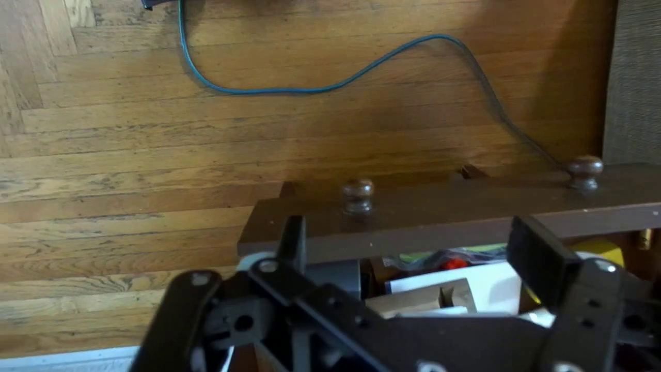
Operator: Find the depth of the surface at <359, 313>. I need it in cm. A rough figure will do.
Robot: Roughly 9 centimetres
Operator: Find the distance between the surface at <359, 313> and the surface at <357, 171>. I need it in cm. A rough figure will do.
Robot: Roughly 82 centimetres
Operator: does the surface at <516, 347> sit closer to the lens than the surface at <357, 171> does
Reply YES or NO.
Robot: YES
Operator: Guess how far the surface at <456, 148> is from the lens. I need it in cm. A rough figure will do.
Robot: Roughly 89 centimetres
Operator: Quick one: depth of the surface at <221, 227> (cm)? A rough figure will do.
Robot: Roughly 94 centimetres
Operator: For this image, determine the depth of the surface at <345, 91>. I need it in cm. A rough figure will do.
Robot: Roughly 85 centimetres
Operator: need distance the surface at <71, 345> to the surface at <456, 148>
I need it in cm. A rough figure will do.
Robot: Roughly 114 centimetres
